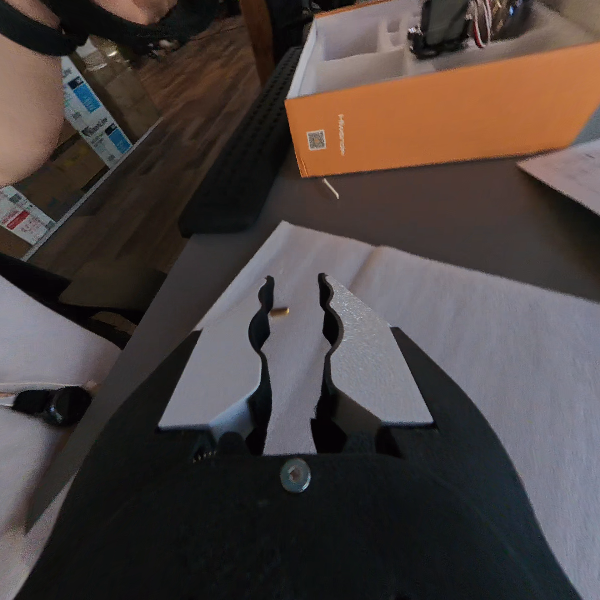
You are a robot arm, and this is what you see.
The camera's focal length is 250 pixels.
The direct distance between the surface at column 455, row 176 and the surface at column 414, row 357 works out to 0.278m.
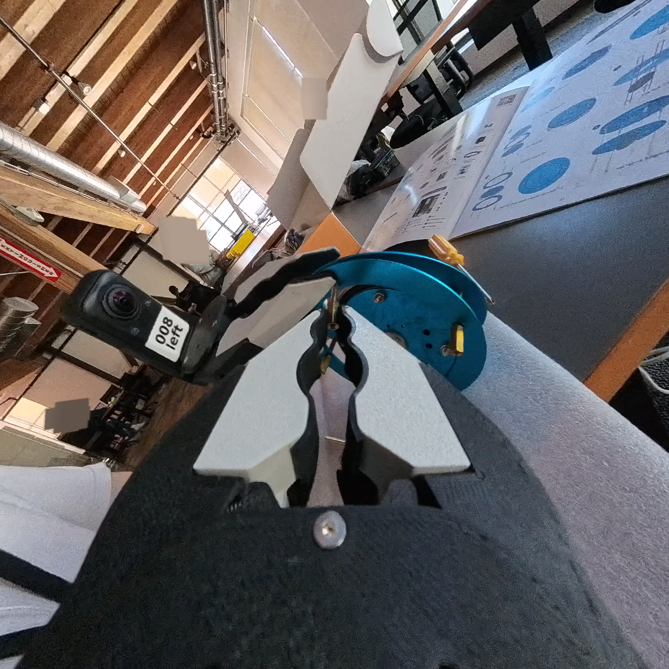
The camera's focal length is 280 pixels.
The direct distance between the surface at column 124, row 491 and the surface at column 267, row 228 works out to 2.340m.
